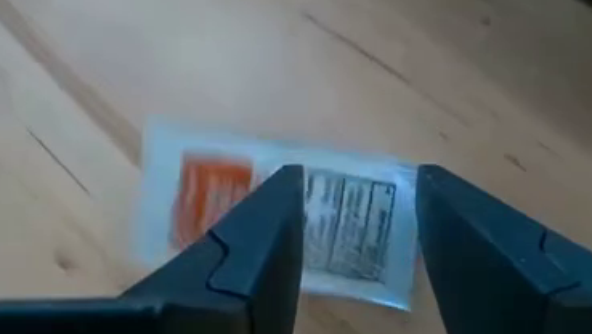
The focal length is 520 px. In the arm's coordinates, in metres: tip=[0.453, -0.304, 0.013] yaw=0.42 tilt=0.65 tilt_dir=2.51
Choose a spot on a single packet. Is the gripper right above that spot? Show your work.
Single packet: at (348, 227)
Going straight down, the gripper lands at: (375, 186)
Gap right in the image ≈ -0.006 m
Gap up in the image ≈ -0.008 m
Image right, in the arm's axes = (cos(yaw), sin(yaw)) = (cos(0.42), sin(0.42)) = (0.913, 0.408)
Image up, in the arm's axes = (-sin(yaw), cos(yaw)) = (-0.408, 0.913)
Move = gap right × image right + gap up × image up = -0.006 × (0.913, 0.408) + (-0.008) × (-0.408, 0.913) = (-0.002, -0.010) m
New position = tip + move = (0.453, -0.304) + (-0.002, -0.010) = (0.451, -0.314) m
Length of the move = √((-0.002)² + (-0.010)²) = 0.010 m
Lined up (within 0.02 m)? 0.010 < 0.02, so yes
